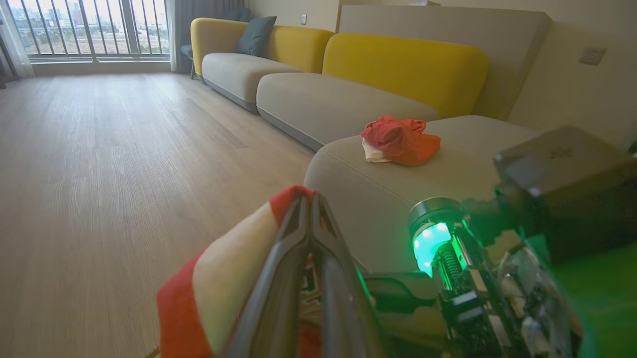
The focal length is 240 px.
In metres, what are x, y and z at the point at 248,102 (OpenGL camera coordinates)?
(-0.529, 0.538, -1.900)

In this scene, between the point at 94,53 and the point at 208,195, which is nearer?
the point at 208,195

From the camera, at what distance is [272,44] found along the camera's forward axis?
2.43m

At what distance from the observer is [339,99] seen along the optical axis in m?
1.23

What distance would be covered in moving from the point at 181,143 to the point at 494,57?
6.584 ft

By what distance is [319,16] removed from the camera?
92.57 inches

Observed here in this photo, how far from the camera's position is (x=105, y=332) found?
528 millimetres

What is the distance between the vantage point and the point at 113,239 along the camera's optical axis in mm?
759

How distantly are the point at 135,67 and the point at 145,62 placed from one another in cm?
12.8

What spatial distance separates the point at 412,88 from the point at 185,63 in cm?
299.7

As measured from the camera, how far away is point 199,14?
3083 mm

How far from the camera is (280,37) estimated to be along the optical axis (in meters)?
2.32

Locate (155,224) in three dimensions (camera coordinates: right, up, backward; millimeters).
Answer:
(-557, -189, -833)

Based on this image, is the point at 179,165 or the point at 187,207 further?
the point at 179,165

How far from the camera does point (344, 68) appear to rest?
1.84 m

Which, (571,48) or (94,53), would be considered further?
(94,53)

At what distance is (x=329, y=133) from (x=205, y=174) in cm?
63.9
